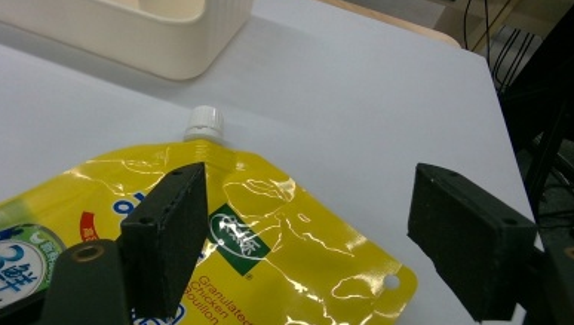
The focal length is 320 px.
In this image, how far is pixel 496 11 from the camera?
1.188 metres

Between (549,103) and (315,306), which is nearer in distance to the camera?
(315,306)

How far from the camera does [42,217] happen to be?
0.132 metres

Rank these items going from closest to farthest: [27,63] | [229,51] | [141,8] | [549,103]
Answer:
[141,8], [27,63], [229,51], [549,103]

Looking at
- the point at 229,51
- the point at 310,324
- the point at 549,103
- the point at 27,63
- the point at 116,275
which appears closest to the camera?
the point at 116,275

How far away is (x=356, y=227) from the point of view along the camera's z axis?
6.97 inches

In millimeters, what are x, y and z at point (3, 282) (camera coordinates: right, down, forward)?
(-99, 42, 110)

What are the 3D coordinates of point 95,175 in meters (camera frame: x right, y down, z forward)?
(-0.092, 0.006, 0.152)

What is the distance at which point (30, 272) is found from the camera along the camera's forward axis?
0.381 ft

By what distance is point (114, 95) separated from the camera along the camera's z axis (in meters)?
0.203

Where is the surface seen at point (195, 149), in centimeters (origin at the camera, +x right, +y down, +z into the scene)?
(-4.8, -0.7, 16.7)

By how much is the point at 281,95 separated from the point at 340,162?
0.225 ft

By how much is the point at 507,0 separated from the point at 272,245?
1.416 metres

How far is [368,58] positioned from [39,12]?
248mm

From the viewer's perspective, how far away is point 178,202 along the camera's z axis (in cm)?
7.5

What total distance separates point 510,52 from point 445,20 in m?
0.366

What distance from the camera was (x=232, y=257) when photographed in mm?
147

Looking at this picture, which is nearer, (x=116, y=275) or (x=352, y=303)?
(x=116, y=275)

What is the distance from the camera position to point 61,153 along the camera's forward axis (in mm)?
169

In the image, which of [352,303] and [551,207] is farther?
[551,207]

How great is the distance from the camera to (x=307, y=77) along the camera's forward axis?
0.256 m

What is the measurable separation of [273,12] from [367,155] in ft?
0.603

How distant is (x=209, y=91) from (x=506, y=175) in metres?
0.218
